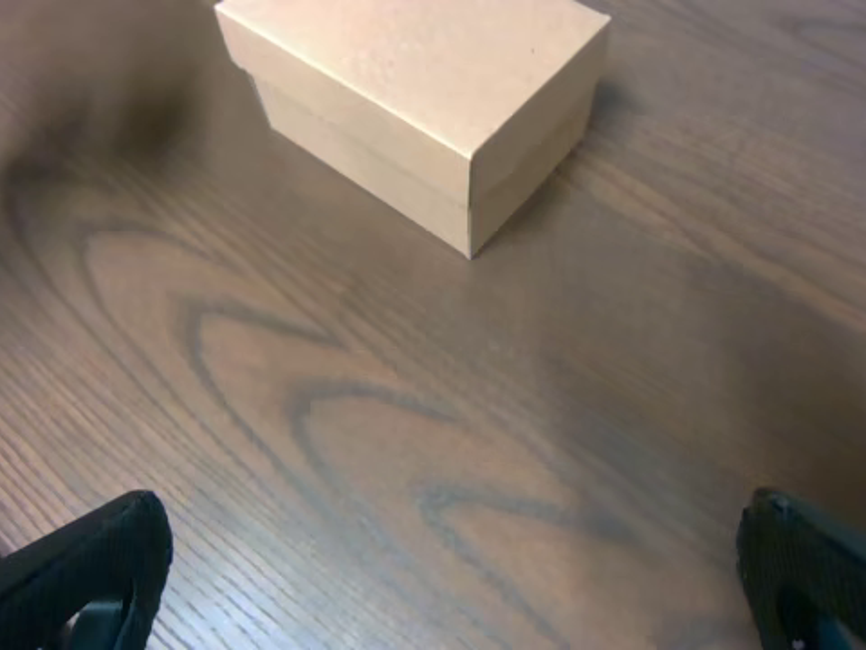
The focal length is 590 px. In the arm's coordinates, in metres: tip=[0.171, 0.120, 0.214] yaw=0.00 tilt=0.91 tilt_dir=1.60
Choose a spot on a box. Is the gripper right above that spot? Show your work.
Box: pixel (428, 91)
Going straight down, the gripper lands at: (469, 599)
Gap right in the image ≈ -0.018 m
Gap up in the image ≈ 0.238 m
Image right, in the arm's axes = (cos(yaw), sin(yaw)) = (cos(0.00), sin(0.00)) = (1.000, 0.000)
Image up, in the arm's axes = (-sin(yaw), cos(yaw)) = (0.000, 1.000)
Move = gap right · image right + gap up · image up = -0.018 · (1.000, 0.000) + 0.238 · (0.000, 1.000) = (-0.018, 0.238) m
Target = tip + move = (0.171, 0.120) + (-0.018, 0.238) = (0.153, 0.358) m
Distance to move = √((-0.018)² + 0.238²) = 0.239 m
Lined up (within 0.02 m)? 0.239 ≥ 0.02, so no
